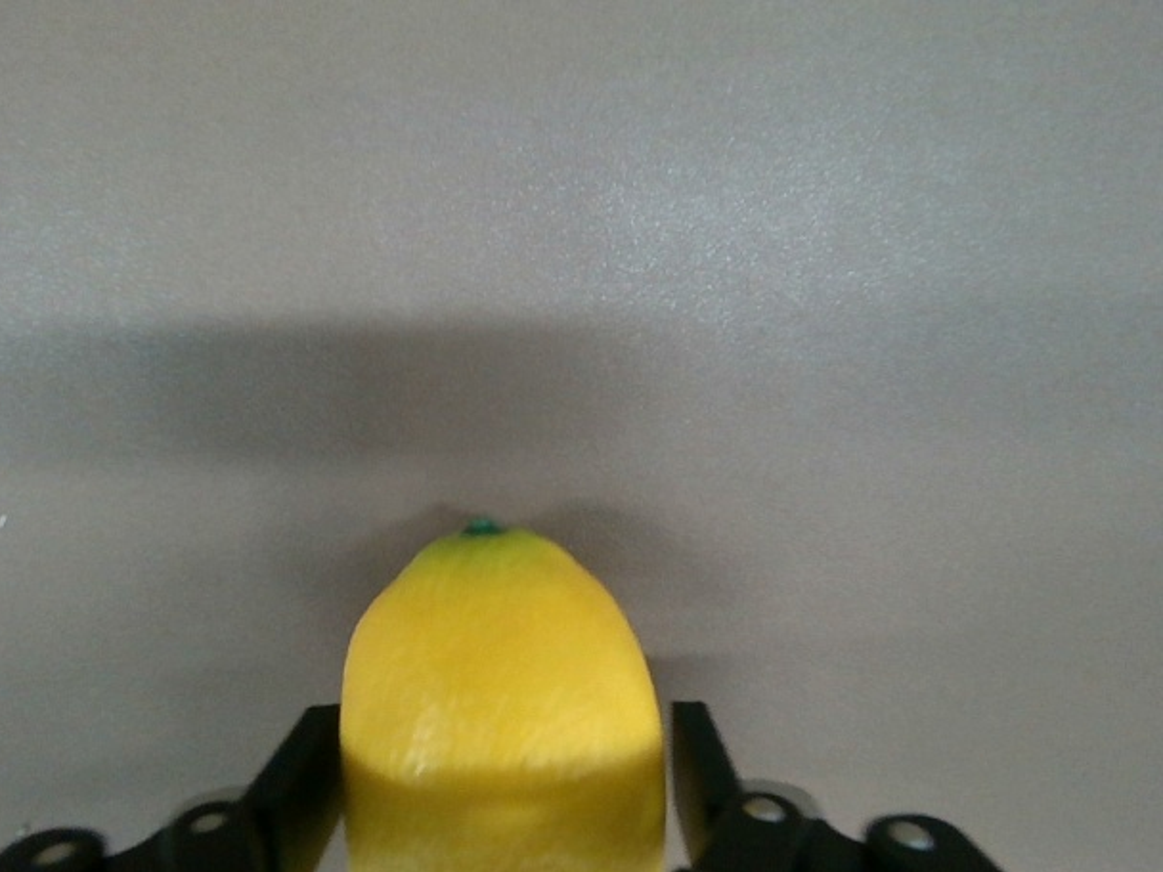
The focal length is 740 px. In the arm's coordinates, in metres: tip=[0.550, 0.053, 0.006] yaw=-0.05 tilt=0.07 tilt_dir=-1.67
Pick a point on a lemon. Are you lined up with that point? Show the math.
Lemon: at (502, 718)
Spot straight below the gripper: (507, 731)
Gap right in the image: about 0.002 m
Gap up in the image: about 0.026 m
Image right, in the arm's axes = (cos(yaw), sin(yaw)) = (cos(-0.05), sin(-0.05)) = (0.999, -0.050)
Image up, in the arm's axes = (-sin(yaw), cos(yaw)) = (0.050, 0.999)
Move = gap right * image right + gap up * image up = 0.002 * (0.999, -0.050) + 0.026 * (0.050, 0.999) = (0.003, 0.026) m
Target = tip + move = (0.550, 0.053) + (0.003, 0.026) = (0.553, 0.079) m
Length of the move = sqrt(0.003^2 + 0.026^2) = 0.026 m
Lined up (within 0.02 m)? 0.026 >= 0.02, so no
